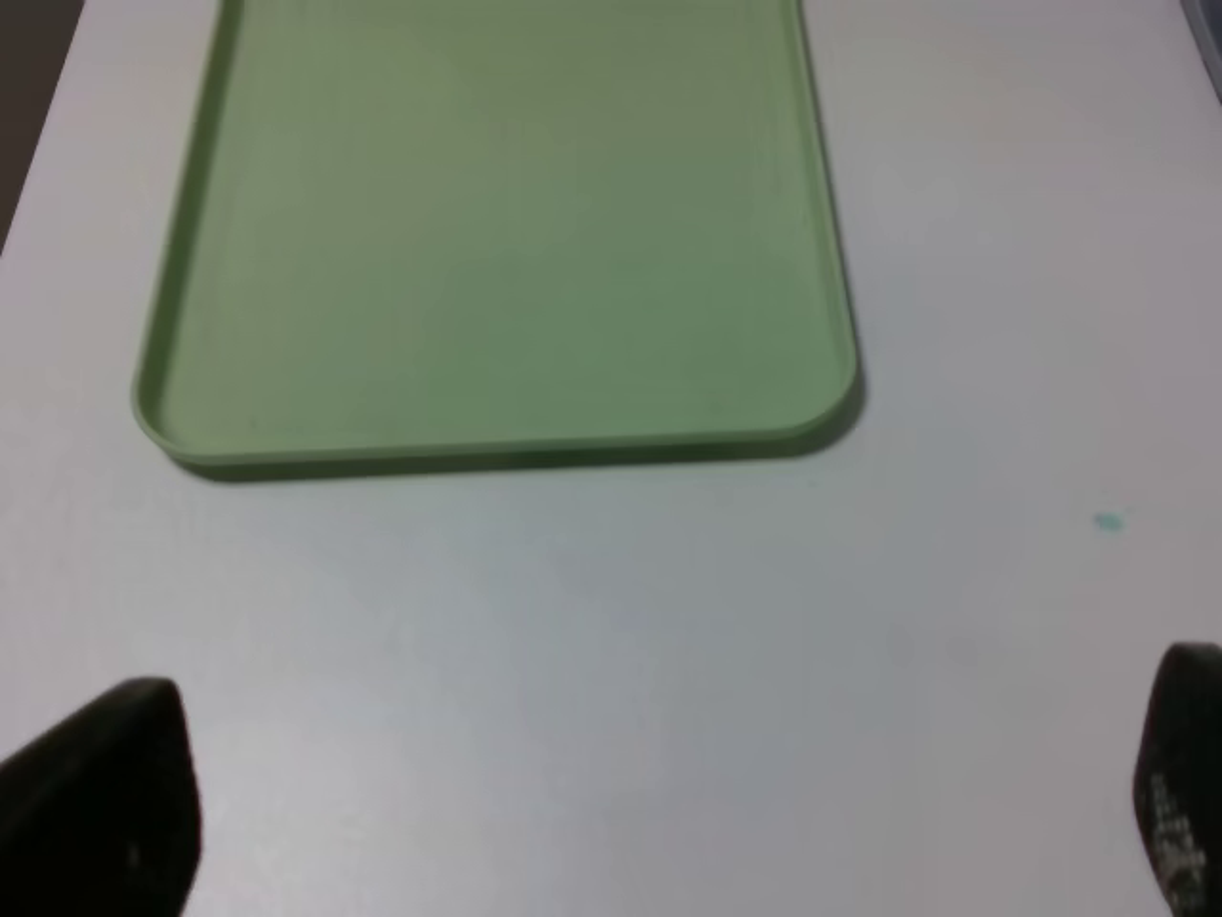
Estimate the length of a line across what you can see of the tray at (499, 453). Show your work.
Actual span ≈ 27.2 cm
Edges: (167, 240), (839, 240)
Apparent span = 839 - 167 = 672 px
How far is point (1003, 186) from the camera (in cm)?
48.7
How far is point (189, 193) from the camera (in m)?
0.493
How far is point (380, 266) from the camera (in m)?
0.473
